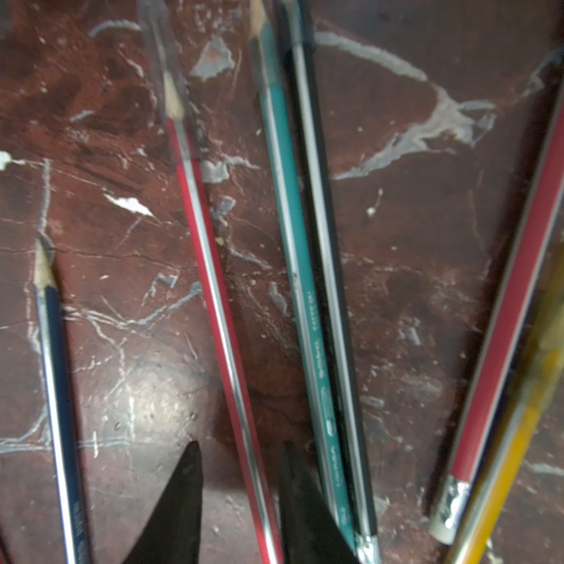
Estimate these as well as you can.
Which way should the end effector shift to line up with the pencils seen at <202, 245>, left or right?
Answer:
left
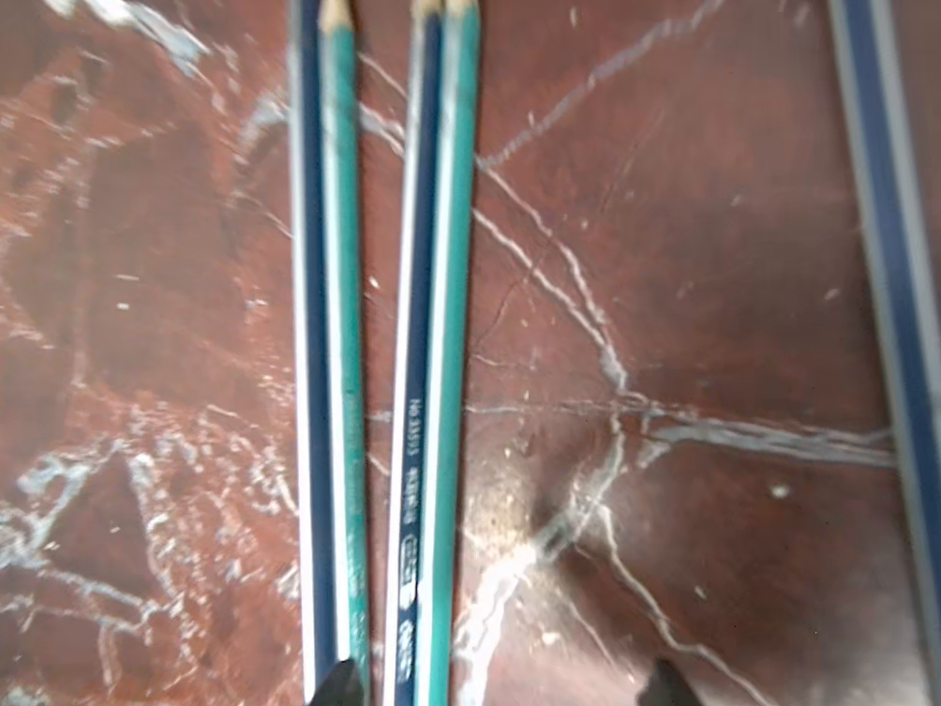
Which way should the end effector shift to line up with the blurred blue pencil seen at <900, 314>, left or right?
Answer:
right
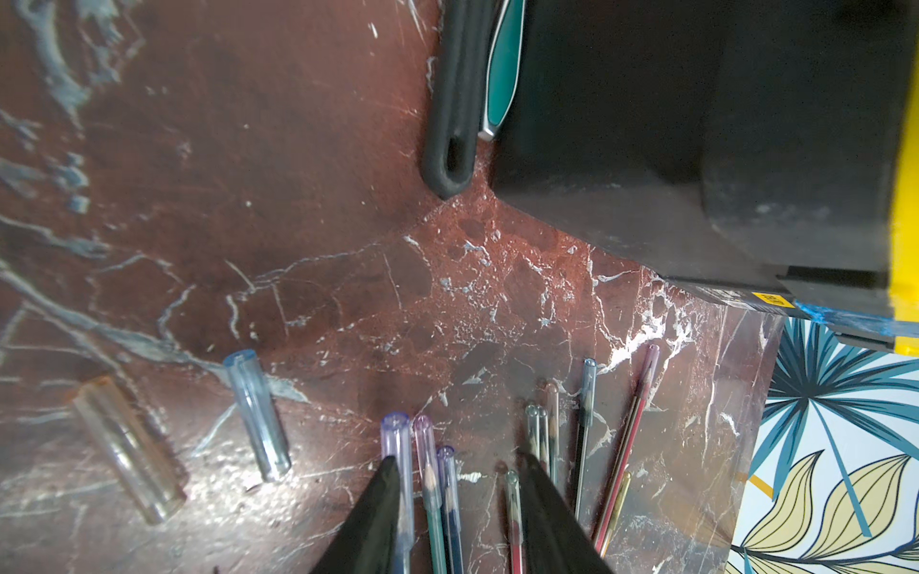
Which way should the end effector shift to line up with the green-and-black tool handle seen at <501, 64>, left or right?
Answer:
right
